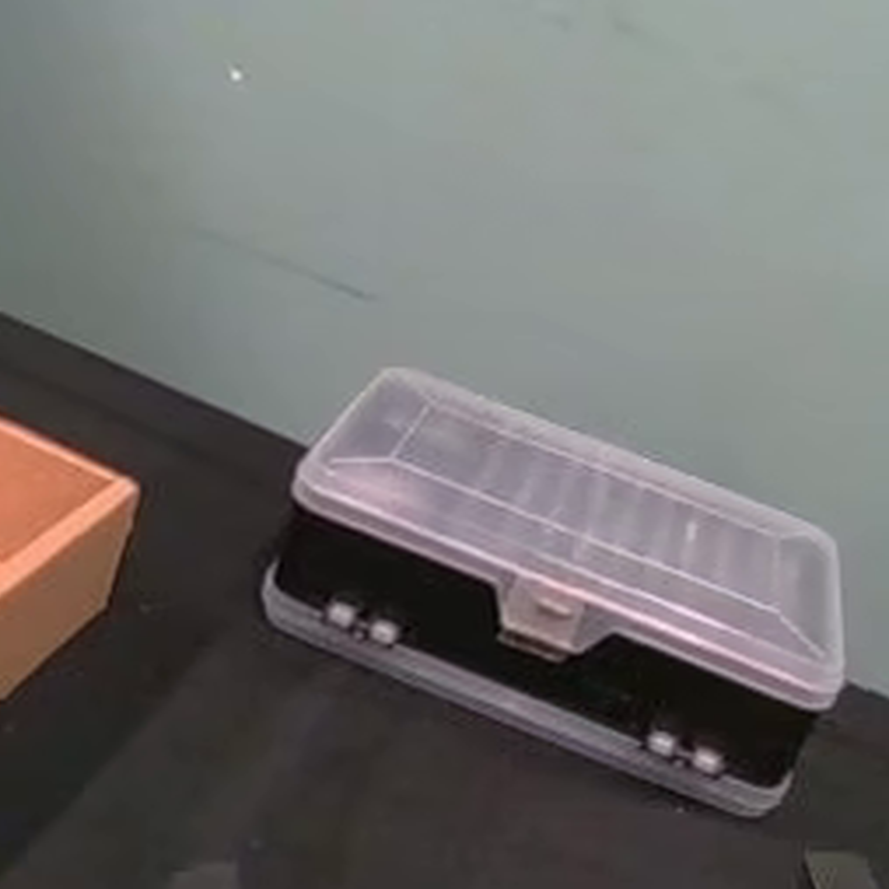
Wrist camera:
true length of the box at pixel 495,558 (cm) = 15.2
